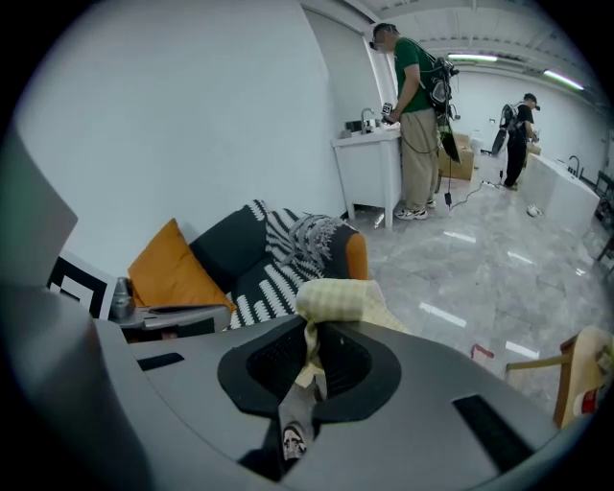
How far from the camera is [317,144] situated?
0.983m

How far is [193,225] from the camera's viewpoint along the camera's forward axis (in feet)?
2.049

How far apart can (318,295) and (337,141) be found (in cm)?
129.3

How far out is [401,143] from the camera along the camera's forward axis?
905mm

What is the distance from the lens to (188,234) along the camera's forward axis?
61.8 centimetres

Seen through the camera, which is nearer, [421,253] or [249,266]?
[249,266]

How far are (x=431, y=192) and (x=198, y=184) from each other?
1.768m

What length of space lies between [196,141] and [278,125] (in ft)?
1.640

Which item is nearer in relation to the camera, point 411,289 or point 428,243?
point 411,289

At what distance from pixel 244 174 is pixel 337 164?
819 mm

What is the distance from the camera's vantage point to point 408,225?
3.848ft

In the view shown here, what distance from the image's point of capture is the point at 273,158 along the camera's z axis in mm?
811

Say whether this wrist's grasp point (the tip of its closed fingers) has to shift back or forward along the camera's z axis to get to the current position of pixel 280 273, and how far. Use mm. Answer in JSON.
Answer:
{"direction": "forward", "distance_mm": 545}

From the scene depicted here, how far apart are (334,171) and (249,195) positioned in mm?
769

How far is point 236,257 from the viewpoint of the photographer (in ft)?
2.438

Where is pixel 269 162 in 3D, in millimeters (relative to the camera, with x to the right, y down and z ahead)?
(-276, -508, 800)

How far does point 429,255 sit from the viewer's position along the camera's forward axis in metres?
0.882

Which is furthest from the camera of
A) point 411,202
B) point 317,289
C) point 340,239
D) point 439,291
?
point 411,202

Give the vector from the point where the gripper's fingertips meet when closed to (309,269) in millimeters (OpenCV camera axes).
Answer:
(-11, 55, 504)

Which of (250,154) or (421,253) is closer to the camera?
(250,154)

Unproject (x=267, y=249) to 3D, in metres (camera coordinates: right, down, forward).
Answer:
(-0.279, 0.031, 0.840)

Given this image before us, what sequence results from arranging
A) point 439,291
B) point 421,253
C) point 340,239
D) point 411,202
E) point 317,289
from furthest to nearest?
1. point 411,202
2. point 421,253
3. point 439,291
4. point 340,239
5. point 317,289

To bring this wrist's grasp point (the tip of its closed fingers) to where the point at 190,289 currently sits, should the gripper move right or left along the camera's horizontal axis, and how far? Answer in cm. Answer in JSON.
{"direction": "left", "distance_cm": 49.9}

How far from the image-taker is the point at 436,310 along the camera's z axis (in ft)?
2.025

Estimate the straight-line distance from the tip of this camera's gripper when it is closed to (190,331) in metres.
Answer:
0.123

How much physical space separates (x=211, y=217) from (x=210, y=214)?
17 millimetres

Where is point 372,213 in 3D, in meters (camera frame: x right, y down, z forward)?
(0.634, -0.337, 1.471)
